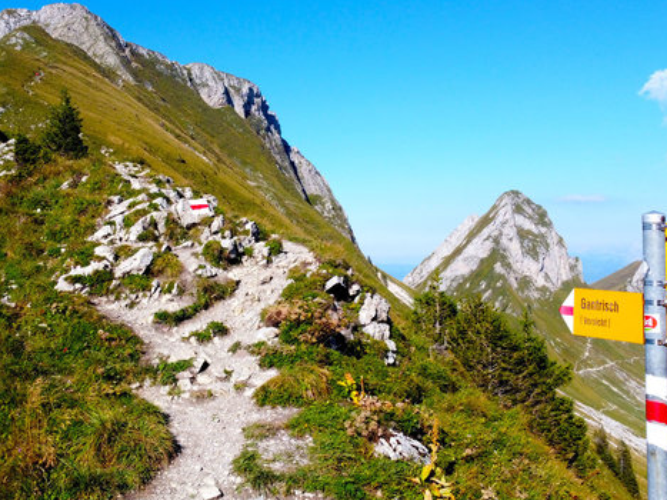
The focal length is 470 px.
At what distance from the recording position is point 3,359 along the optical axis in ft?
40.3

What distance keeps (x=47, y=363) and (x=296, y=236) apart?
12842mm

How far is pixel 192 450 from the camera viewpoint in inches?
413

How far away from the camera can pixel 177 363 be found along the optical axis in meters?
13.8

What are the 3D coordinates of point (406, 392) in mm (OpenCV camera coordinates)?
(1834, 3768, 13069)

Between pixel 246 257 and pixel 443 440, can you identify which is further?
pixel 246 257

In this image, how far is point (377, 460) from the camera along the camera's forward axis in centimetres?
958

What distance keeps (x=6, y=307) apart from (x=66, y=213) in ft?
21.5

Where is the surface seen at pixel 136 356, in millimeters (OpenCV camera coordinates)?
(-6032, 3221, 13894)

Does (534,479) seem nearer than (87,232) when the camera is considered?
Yes

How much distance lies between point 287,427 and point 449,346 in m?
29.0

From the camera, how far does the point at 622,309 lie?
18.2 feet

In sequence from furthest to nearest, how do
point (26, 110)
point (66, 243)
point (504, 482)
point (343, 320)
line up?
point (26, 110), point (66, 243), point (343, 320), point (504, 482)

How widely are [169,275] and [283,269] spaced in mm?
4451

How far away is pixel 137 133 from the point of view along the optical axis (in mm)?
75315

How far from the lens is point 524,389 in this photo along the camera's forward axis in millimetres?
37621

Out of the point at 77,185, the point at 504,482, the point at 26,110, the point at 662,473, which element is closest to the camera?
the point at 662,473

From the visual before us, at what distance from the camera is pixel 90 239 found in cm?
1904

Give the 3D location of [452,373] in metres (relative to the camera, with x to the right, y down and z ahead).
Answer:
(3.71, 3.99, 16.06)

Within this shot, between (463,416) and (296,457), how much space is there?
495 centimetres

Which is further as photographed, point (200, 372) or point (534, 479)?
point (200, 372)

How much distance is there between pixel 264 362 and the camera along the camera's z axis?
13.8 metres

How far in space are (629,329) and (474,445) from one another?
22.4 ft
